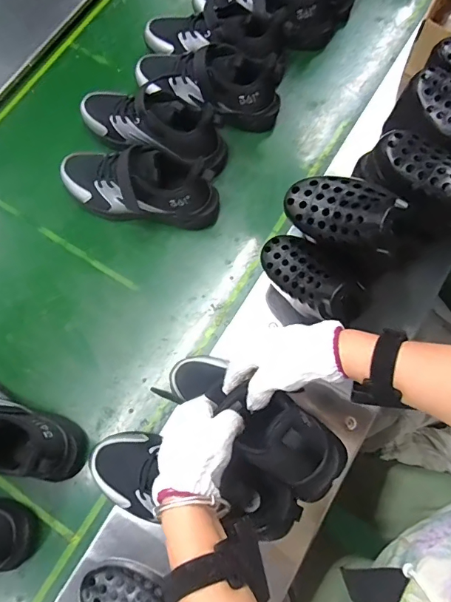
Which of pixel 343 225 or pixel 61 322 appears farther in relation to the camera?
pixel 61 322

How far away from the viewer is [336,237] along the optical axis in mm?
470

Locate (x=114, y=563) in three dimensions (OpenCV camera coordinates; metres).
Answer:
(-0.134, 0.318, 0.505)

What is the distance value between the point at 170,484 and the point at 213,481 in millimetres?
40

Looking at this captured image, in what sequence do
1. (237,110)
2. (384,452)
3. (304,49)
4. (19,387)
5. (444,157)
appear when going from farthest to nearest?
(384,452) > (304,49) > (237,110) > (19,387) > (444,157)

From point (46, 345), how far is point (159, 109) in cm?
38.9

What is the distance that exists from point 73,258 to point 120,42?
48.7 centimetres

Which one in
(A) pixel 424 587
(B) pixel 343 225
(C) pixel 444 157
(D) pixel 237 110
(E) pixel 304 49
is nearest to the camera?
(A) pixel 424 587

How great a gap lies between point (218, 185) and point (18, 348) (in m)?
0.407

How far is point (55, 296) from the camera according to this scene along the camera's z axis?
2.131ft

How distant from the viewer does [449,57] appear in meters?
0.600

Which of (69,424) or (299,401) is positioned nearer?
(69,424)

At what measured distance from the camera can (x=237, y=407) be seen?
0.474m

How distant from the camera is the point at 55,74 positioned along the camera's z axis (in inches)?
30.11

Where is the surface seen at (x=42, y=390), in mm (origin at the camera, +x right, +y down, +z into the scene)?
(-263, 128, 601)

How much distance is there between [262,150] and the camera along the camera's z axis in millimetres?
712

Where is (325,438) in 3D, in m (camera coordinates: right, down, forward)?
(0.106, 0.146, 0.442)

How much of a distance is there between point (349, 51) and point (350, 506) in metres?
0.907

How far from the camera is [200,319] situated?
63.8 centimetres

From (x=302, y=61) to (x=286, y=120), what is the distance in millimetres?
150

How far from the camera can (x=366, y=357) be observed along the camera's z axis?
38.5cm

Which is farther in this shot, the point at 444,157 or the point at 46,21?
the point at 46,21

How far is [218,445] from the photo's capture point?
400 mm
